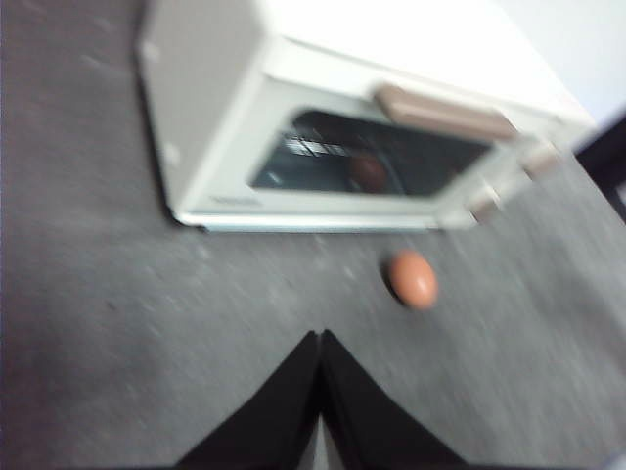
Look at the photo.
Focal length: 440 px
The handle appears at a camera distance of 28 cm.
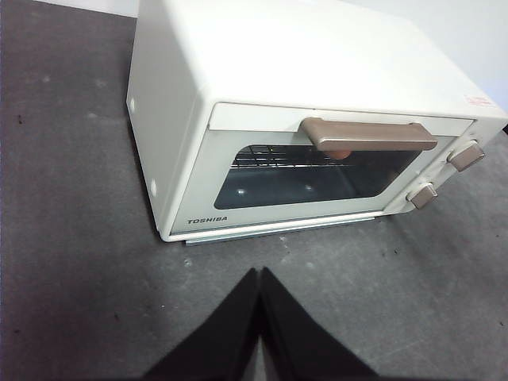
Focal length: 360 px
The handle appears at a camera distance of 27 cm.
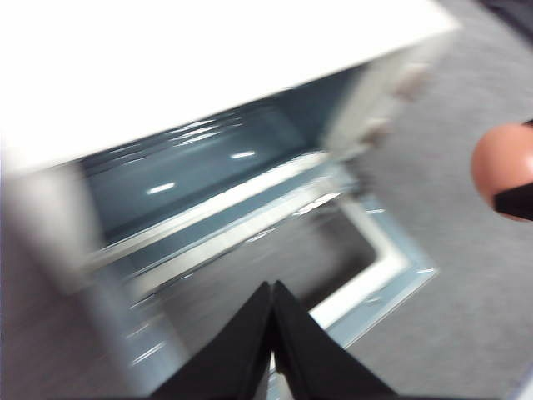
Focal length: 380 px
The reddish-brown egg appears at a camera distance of 21 cm.
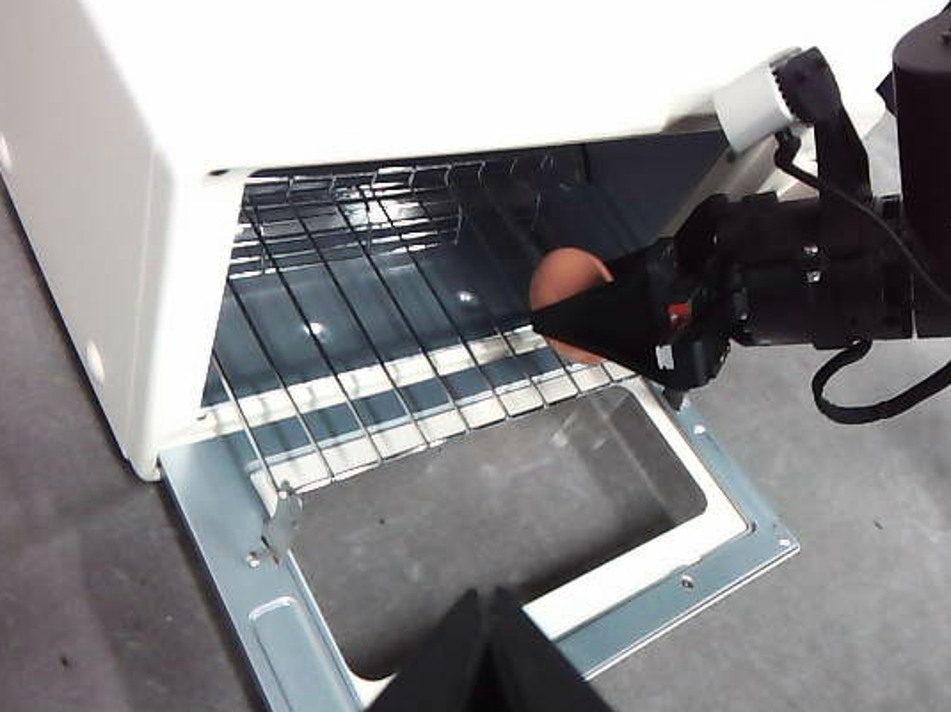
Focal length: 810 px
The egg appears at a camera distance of 40 cm.
